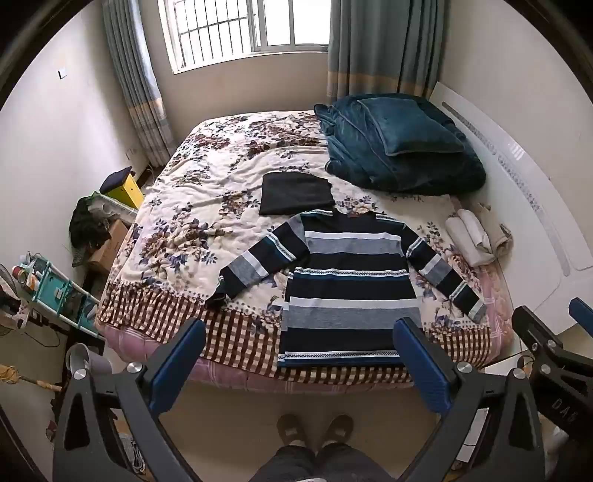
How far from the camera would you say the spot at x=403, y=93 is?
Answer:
1320 mm
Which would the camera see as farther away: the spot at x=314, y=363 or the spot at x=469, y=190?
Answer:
the spot at x=469, y=190
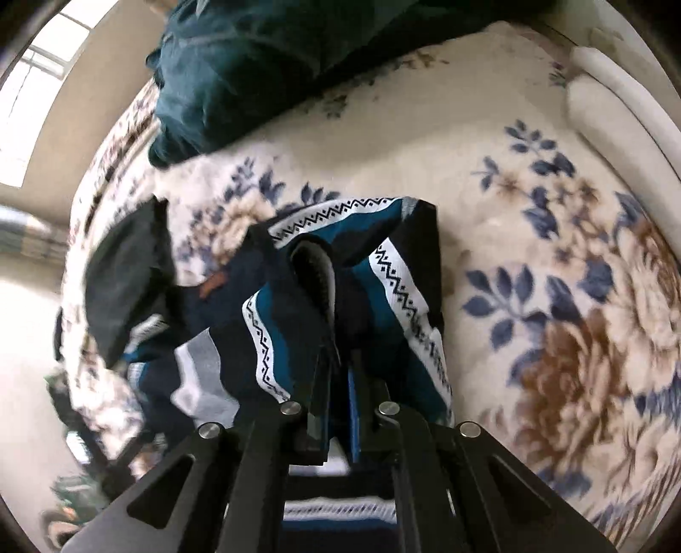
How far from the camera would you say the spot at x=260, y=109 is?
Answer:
276 mm
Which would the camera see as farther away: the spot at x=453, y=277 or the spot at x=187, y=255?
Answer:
the spot at x=187, y=255
